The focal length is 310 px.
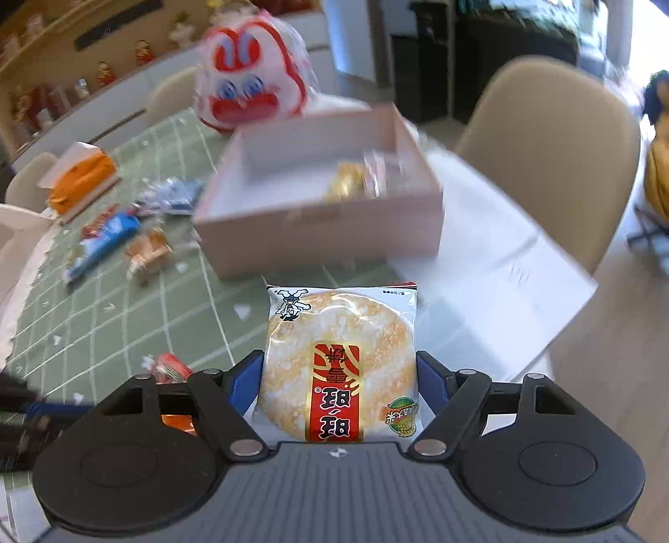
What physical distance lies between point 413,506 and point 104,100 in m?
1.59

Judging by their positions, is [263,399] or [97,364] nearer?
[263,399]

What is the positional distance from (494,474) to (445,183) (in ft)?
1.08

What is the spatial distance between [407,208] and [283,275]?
11.9 centimetres

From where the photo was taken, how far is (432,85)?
1907 millimetres

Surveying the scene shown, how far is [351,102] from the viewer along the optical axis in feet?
1.60

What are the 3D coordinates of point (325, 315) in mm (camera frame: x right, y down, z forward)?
(-5, 14, 137)

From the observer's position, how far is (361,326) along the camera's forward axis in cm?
13.3

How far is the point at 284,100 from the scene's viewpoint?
1.432 feet

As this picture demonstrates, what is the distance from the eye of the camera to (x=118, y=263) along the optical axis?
12.78 inches

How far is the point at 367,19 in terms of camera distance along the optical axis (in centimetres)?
222.3

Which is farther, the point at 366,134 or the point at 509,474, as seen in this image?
the point at 366,134

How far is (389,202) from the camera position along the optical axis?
22.1 cm

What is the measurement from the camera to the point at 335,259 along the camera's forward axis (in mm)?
262

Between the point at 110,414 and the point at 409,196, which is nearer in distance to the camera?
the point at 110,414

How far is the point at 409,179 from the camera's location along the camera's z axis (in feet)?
1.04

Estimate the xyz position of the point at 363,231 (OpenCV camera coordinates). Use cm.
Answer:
(2.0, -3.9, 24.1)

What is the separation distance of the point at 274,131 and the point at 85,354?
1.123ft

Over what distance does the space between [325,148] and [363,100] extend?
2.62 m

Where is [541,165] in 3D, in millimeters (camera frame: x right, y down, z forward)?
(398, -230, 486)

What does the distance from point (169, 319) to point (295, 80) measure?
0.40m

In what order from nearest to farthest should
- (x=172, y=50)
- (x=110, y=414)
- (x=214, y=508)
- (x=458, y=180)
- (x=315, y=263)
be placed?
(x=214, y=508) → (x=110, y=414) → (x=315, y=263) → (x=458, y=180) → (x=172, y=50)

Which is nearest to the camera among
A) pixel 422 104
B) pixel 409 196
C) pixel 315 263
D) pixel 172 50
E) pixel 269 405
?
pixel 269 405
